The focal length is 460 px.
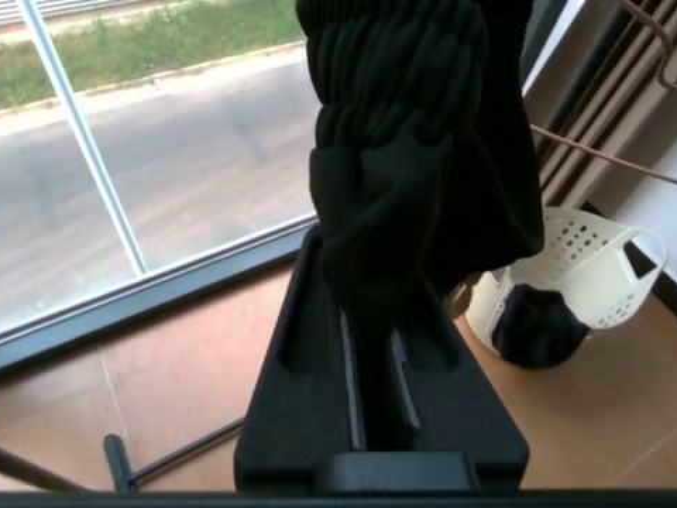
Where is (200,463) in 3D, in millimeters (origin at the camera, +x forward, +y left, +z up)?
(1095, 336, -511)

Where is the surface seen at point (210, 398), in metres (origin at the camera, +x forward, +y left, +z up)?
(1.190, 0.338, -0.382)

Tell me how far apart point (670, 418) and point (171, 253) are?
1492 mm

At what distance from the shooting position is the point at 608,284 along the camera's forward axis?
1255 mm

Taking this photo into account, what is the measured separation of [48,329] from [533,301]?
1258mm

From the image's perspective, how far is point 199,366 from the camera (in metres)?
1.235

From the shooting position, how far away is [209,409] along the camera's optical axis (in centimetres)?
117.3

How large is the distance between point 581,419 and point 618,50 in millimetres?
942

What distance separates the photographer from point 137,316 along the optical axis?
1271 mm

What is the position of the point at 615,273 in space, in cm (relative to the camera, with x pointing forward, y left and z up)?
(124.4, -73.5, -5.1)

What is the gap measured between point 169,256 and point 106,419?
479 millimetres

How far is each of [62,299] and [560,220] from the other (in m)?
1.422

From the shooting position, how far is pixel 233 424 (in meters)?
1.147

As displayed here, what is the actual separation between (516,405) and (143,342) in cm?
104.6

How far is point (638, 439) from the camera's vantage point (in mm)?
1251

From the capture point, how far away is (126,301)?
4.181 feet

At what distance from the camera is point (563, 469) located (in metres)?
1.182

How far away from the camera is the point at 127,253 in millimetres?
1258
